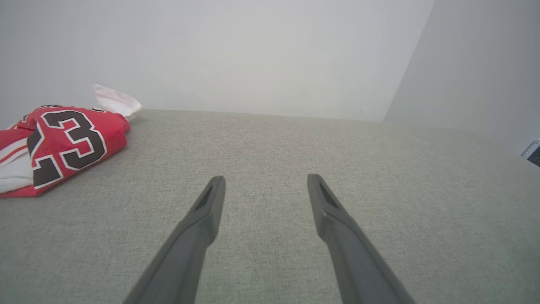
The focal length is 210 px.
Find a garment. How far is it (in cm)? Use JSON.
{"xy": [63, 141], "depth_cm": 21.6}
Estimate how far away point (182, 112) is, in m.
0.422
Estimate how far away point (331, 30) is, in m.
0.585
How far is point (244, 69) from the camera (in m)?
0.604
